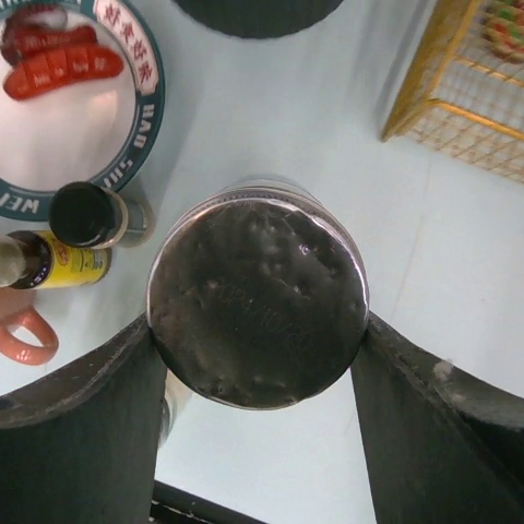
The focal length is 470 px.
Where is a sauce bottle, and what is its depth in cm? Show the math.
Pixel: (21, 261)
Endpoints: (28, 231), (28, 288)
Size in pixels = 288 - 231 = 57 px
Physical size ≈ 3.4 cm
Distance = focal length × physical size / size in pixels = 470 × 3.4 / 57 = 28.0 cm
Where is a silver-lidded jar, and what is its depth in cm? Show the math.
Pixel: (259, 302)
Endpoints: (159, 348), (357, 248)
Size in pixels = √((357 - 159)² + (348 - 248)²) = 222 px
Physical size ≈ 5.6 cm
Distance = focal length × physical size / size in pixels = 470 × 5.6 / 222 = 11.9 cm
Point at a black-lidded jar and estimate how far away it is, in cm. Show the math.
Pixel: (98, 218)
Endpoints: (100, 188), (100, 247)
Size in pixels = 247 - 188 = 59 px
Physical size ≈ 3.6 cm
Distance = focal length × physical size / size in pixels = 470 × 3.6 / 59 = 28.7 cm
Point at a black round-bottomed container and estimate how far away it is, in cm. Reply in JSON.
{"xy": [282, 24], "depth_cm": 36.6}
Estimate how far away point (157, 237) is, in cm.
38.7
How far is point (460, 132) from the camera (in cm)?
37.7
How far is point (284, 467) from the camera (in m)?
0.387
